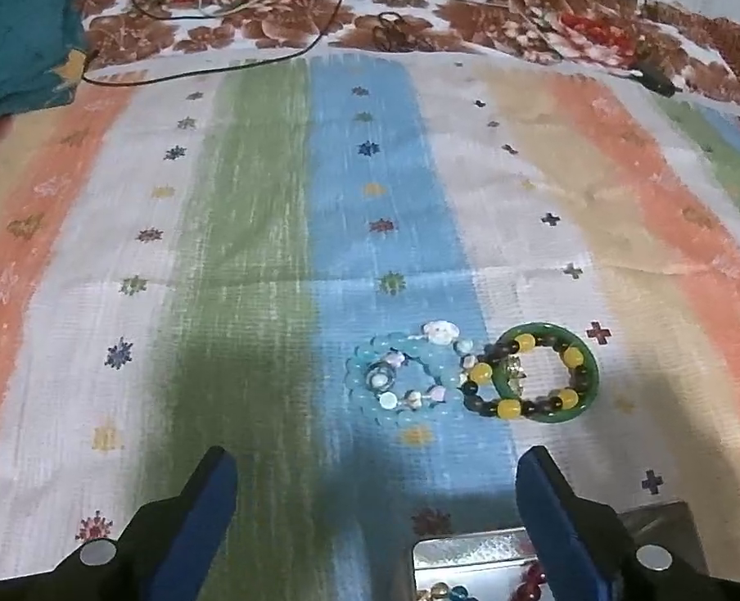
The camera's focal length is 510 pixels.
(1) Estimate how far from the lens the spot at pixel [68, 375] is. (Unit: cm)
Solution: 28.3 centimeters
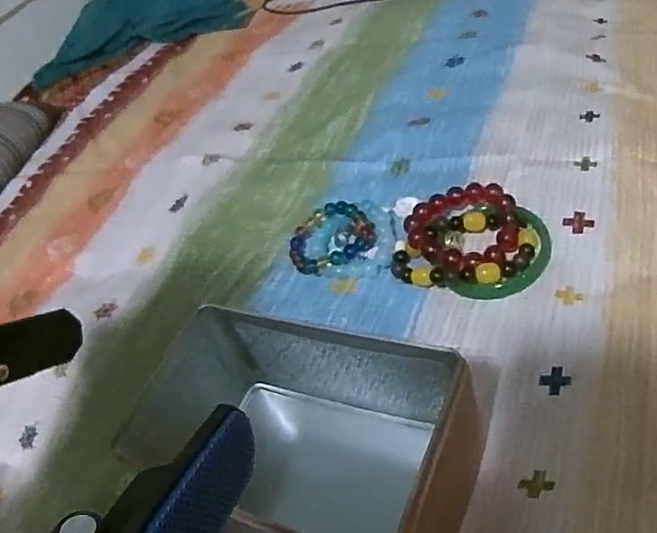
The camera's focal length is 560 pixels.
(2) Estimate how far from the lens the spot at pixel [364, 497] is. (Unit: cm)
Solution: 24.5 centimeters
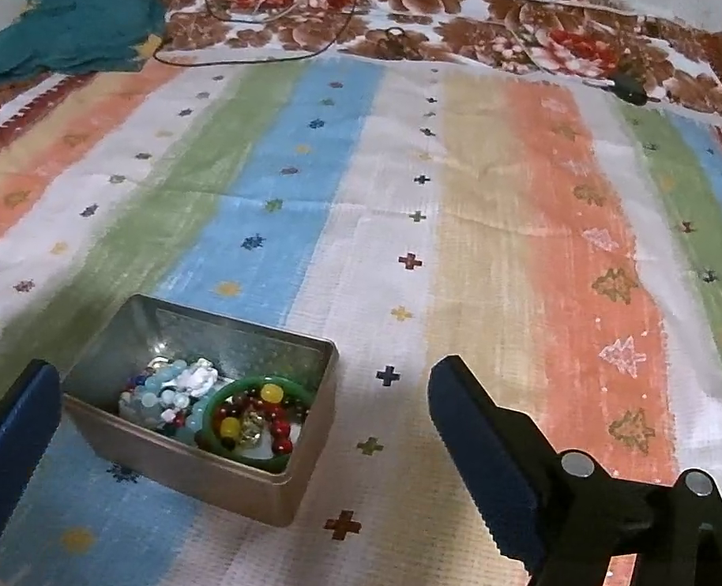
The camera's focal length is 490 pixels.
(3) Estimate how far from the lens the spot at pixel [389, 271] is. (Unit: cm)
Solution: 40.1 centimeters
